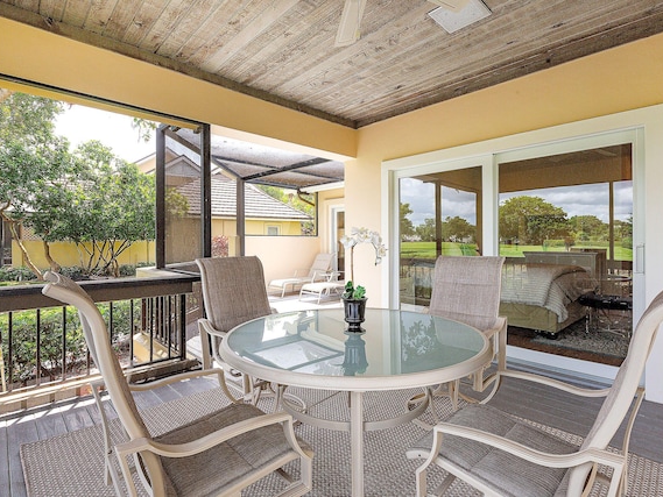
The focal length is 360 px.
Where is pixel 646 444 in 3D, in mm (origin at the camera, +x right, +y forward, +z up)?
(1887, 2115, -1173)

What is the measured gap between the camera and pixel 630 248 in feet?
9.36

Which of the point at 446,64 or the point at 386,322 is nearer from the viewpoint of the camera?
the point at 386,322

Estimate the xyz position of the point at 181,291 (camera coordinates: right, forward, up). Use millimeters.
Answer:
(-1329, 3220, -382)

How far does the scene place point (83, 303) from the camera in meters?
1.03

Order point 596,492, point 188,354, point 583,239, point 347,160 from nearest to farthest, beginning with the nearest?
point 596,492 < point 583,239 < point 188,354 < point 347,160

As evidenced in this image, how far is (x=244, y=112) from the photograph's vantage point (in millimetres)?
3635

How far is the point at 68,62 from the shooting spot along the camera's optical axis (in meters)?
2.63

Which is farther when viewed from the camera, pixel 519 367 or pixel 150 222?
pixel 150 222

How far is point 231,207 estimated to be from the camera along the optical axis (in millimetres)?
9238

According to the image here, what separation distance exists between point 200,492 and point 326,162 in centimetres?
510

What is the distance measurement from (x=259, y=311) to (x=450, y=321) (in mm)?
1429

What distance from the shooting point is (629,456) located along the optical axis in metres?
1.99

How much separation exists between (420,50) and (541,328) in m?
2.79

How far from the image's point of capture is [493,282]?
8.01 ft

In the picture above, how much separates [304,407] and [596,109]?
3316 mm

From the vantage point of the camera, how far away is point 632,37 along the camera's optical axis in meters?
2.73

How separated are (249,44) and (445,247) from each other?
2790mm

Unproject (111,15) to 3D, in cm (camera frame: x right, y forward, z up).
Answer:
(-152, 252, 161)

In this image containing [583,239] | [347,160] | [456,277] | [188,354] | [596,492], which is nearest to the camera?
[596,492]

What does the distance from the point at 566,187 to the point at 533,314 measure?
124 cm

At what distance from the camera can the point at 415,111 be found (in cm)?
419

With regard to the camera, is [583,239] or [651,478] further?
[583,239]
